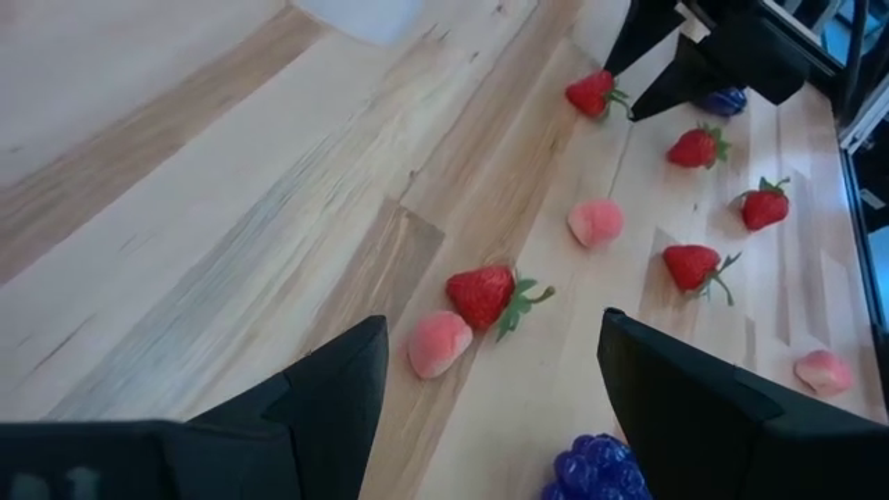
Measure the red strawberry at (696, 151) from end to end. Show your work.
Physical size ≈ 4.2 cm
Opposite edges: (677, 163), (722, 136)
Size in the image = √((722 − 677)² + (163 − 136)²) = 52 px
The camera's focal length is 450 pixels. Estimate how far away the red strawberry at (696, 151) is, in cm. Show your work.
Distance = focal length × physical size ÷ size in the image = 450 × 4.2 ÷ 52 = 36.3 cm
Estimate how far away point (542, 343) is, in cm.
24.7
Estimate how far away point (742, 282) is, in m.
0.346
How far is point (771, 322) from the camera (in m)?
0.338
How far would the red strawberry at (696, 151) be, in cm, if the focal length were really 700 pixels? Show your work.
Distance = focal length × physical size ÷ size in the image = 700 × 4.2 ÷ 52 = 56.5 cm
